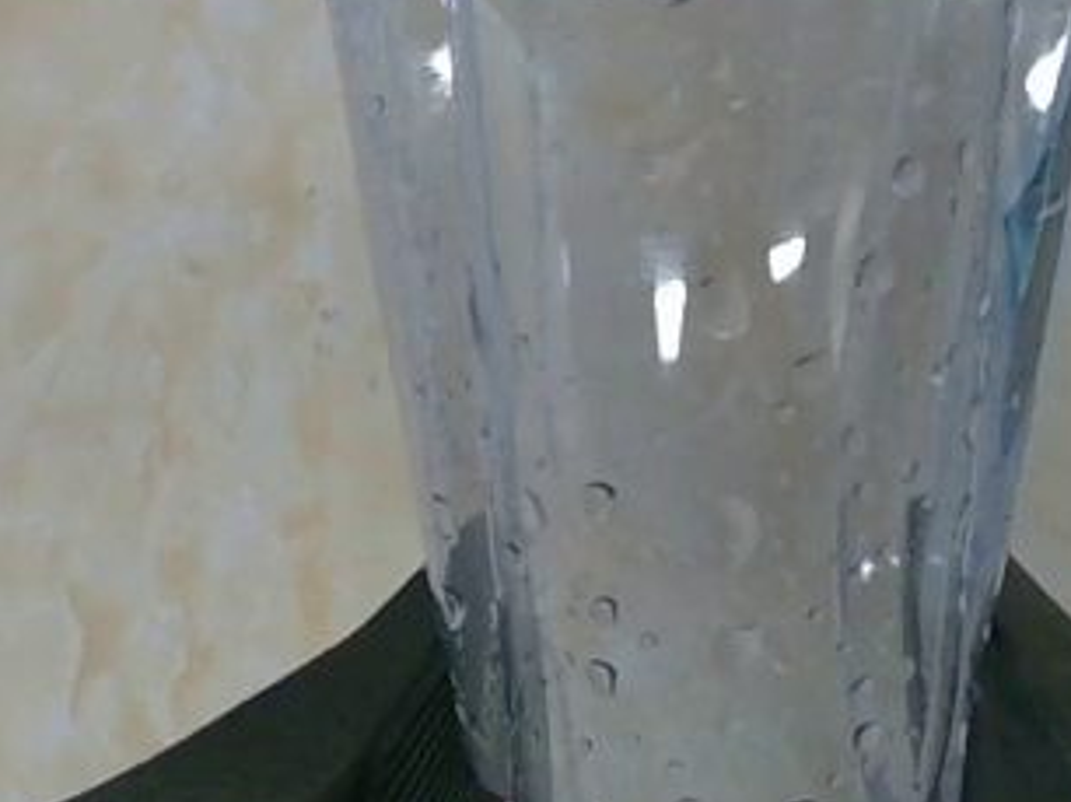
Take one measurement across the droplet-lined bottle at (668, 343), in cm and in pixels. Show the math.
Actual size ≈ 4.1 cm
Opposite edges: (393, 343), (1034, 343)
Size in pixels = 1034 - 393 = 641 px
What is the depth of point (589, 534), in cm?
9.1
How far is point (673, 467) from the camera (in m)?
0.089
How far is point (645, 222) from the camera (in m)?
0.085
